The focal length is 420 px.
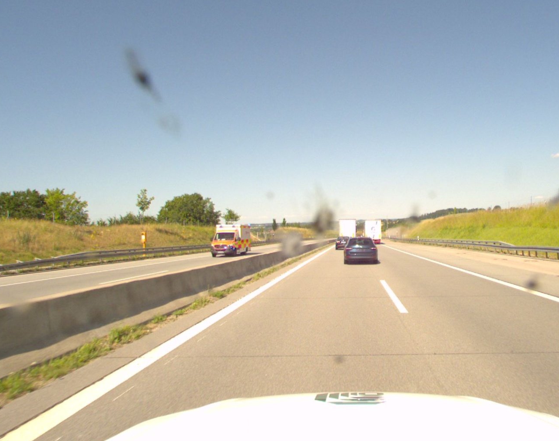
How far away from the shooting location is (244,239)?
4007 cm

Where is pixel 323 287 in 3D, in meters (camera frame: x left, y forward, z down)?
(-1.38, 12.34, 1.96)

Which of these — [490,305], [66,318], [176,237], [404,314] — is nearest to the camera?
[66,318]

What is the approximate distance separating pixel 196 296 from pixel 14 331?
5011mm

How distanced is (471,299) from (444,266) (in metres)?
10.0

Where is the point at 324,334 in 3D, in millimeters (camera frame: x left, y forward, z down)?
(-727, 6375, 1733)

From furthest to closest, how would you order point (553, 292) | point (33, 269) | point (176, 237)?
point (176, 237)
point (33, 269)
point (553, 292)

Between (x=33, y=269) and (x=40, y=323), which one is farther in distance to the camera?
(x=33, y=269)

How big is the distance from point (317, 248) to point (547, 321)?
39250mm

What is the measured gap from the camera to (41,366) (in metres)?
5.29

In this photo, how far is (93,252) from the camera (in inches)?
1240

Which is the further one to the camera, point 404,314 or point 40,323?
point 404,314

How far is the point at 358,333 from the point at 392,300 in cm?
334

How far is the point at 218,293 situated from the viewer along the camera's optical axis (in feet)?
35.9

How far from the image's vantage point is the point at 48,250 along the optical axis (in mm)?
32610

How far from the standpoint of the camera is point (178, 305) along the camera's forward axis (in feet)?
30.5

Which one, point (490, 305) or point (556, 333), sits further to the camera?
point (490, 305)

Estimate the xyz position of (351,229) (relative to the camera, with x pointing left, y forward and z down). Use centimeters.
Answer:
(-1134, 6286, 135)

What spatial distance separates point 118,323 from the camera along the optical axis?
724 centimetres

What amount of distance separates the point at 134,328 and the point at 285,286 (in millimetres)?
6096

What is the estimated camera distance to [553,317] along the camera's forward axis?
6.83 metres

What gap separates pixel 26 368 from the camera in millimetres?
5064

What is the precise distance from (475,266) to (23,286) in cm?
1839
